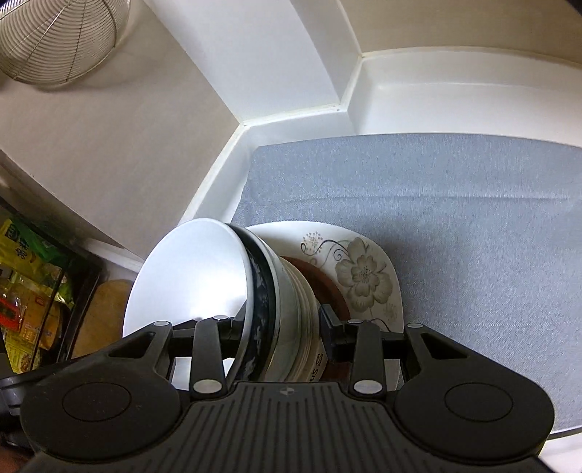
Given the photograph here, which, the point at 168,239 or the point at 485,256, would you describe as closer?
the point at 168,239

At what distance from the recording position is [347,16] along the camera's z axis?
10.42 inches

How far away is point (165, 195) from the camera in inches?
10.76

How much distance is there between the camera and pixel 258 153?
0.345 meters

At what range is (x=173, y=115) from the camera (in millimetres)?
261

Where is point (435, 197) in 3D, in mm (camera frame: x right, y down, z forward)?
(136, -47, 223)

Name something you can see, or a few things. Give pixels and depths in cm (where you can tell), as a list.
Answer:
- dark-rimmed bowl [260, 313]: 10.9 cm
- white bowl [189, 277]: 16.7 cm
- grey mat [437, 204]: 21.9 cm
- flowered plate [364, 277]: 19.1 cm
- wire basket [58, 40]
- brown dish [327, 287]

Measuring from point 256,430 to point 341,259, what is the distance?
17.1 cm

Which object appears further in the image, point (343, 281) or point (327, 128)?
point (327, 128)

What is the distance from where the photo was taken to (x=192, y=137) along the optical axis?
0.291 metres

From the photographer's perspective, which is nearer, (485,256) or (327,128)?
(485,256)

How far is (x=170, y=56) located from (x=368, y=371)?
34.3 cm

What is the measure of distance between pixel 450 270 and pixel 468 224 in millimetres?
46

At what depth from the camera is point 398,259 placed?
0.705 ft

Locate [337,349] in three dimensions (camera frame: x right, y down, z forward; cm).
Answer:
(1.8, 3.8, 9.5)

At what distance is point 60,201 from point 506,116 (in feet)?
1.604

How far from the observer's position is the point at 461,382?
0.174ft

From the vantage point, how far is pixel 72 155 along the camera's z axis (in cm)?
17.6
